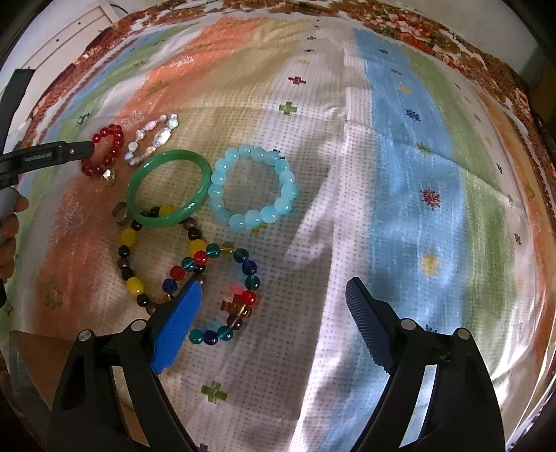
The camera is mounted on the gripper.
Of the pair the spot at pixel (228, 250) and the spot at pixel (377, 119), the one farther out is the spot at pixel (377, 119).
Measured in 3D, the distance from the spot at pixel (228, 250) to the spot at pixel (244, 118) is 12.2 cm.
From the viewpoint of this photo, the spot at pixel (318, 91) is 19.0 cm away.
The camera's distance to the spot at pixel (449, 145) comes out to 17.9 cm.
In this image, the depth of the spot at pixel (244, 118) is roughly 17.7 cm.
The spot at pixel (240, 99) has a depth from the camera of 18.7 cm.
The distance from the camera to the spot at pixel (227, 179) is 15.6 cm.
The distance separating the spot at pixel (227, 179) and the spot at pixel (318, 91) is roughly 14.0 cm.
